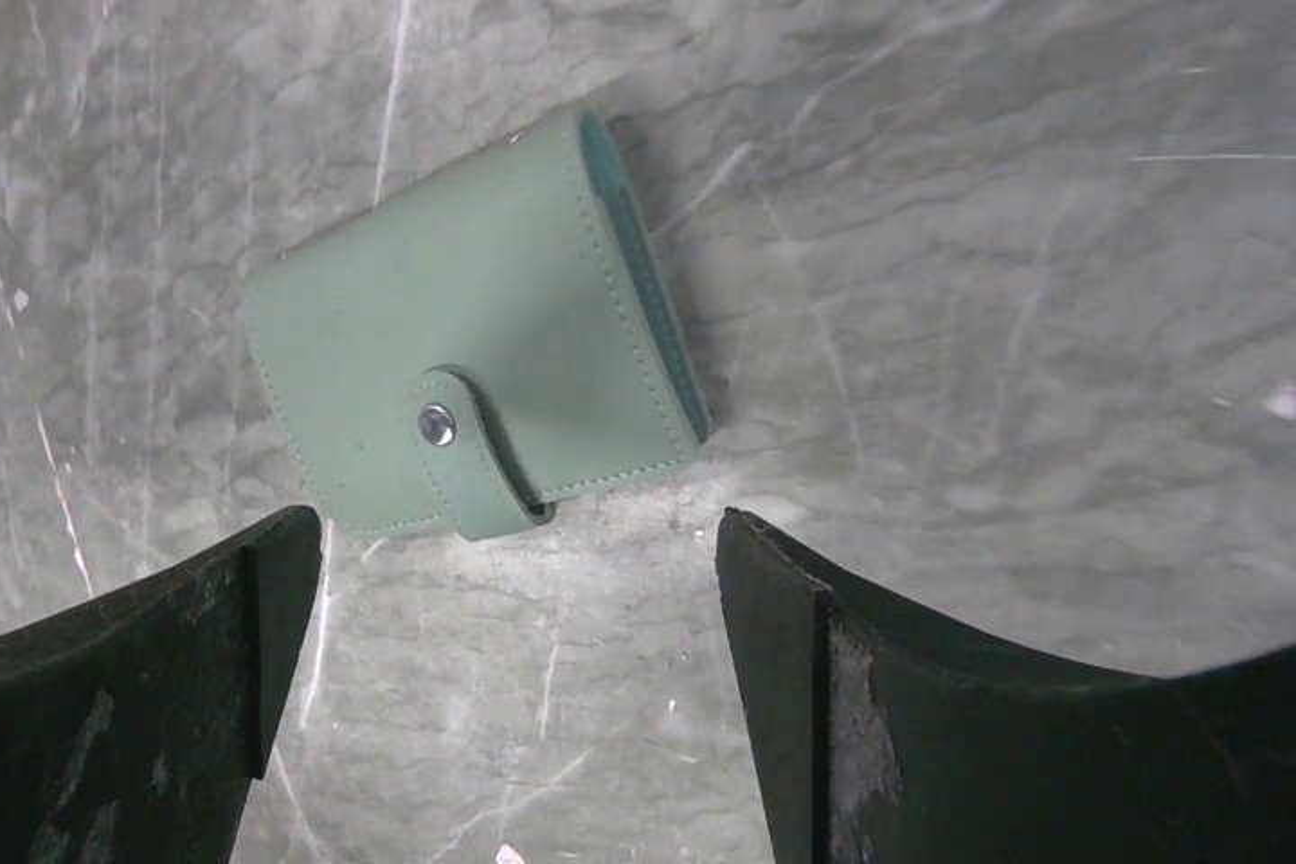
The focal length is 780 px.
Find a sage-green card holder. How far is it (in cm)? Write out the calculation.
Pixel: (472, 351)
Edge pixels: (409, 187), (543, 523)
Span in the image = sqrt((543 - 409)**2 + (523 - 187)**2) = 362 px
Actual span ~ 8.1 cm
Depth = focal length * actual span / span in the image = 780 * 8.1 / 362 = 17.5 cm
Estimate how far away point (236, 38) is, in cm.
19.7
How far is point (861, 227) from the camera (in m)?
0.147
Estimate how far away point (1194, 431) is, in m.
0.133
